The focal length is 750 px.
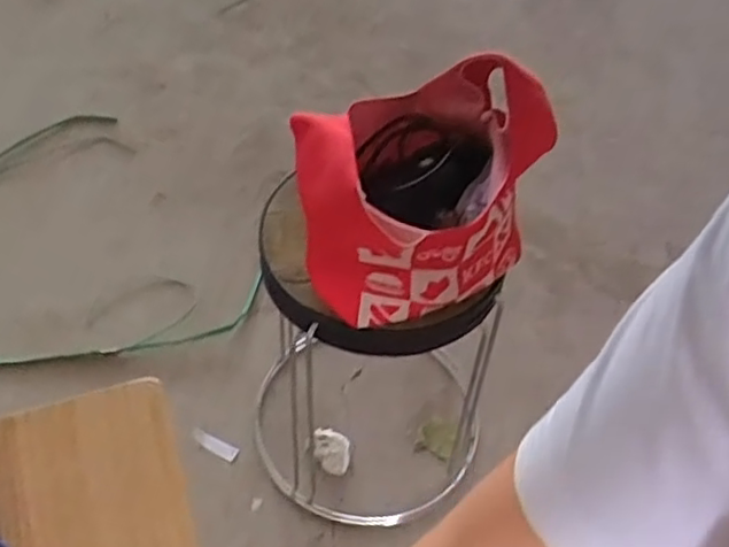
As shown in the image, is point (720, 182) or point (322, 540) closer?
point (322, 540)

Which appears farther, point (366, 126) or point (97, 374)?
point (97, 374)

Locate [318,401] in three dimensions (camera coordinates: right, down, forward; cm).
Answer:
(-7.3, 20.4, 120.1)

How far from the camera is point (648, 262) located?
1326mm

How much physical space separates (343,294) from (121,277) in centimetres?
75.6

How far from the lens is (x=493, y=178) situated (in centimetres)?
69.6

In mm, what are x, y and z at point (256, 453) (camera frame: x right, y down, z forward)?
(-164, 273, 1146)

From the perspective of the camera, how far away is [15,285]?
1304 millimetres

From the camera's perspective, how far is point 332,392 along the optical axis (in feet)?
4.00

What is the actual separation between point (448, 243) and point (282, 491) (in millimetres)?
597

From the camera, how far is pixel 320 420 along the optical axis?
1.19 meters

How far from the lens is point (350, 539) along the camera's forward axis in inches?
42.26

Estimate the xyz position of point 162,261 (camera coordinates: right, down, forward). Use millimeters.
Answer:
(-375, -22, 1400)

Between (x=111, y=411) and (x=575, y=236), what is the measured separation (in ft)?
3.03

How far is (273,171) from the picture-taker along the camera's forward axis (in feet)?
4.98

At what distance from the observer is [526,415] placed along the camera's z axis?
3.985 ft

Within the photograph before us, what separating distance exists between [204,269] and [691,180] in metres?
0.91

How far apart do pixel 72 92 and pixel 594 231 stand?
42.15 inches

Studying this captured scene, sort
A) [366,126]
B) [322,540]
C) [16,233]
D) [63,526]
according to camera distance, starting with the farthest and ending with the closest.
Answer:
1. [16,233]
2. [322,540]
3. [366,126]
4. [63,526]

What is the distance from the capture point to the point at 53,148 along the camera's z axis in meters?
1.42

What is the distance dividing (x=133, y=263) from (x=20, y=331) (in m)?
0.22

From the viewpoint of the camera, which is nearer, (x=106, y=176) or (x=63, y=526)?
(x=63, y=526)

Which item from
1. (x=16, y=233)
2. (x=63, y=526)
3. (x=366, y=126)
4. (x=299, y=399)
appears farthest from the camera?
(x=16, y=233)
